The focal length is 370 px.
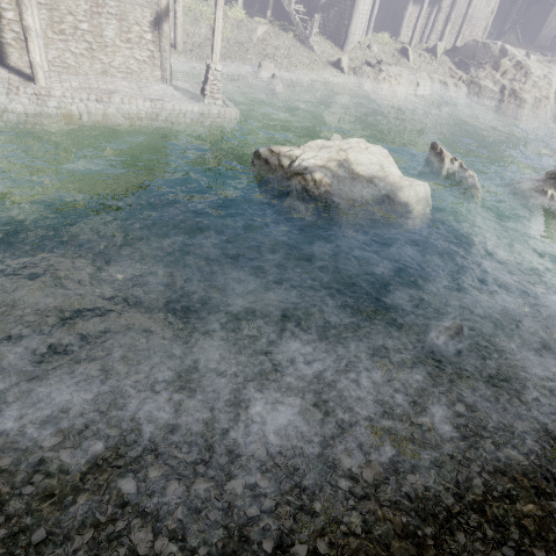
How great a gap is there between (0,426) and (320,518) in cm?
494

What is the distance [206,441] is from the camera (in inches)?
224

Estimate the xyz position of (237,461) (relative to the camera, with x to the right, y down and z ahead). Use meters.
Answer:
(-0.61, 2.78, 5.43)

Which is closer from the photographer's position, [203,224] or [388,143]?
[203,224]

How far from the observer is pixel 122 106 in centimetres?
1555

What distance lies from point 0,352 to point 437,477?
7.84m

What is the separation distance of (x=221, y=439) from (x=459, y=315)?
7217 mm

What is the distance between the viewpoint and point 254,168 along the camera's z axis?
1541 centimetres

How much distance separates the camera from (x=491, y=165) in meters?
21.4

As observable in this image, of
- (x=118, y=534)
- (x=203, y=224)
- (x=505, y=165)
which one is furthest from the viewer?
(x=505, y=165)

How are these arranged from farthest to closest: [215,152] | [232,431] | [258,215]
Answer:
1. [215,152]
2. [258,215]
3. [232,431]

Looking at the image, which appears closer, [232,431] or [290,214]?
[232,431]

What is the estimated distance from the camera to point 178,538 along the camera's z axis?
174 inches

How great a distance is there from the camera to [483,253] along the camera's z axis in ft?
42.5

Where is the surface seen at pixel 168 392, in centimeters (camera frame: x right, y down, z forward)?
(-192, 205, 648)

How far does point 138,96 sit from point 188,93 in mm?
2811

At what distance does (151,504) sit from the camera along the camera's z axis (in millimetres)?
4767

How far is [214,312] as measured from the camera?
8.53 m

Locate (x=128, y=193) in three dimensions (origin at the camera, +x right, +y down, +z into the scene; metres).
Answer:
(-4.77, -2.66, 12.27)

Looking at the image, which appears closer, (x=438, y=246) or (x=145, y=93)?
(x=438, y=246)

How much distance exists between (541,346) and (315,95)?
63.0 feet

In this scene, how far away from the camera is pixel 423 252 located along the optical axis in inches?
498

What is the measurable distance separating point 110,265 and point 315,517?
7.45 m
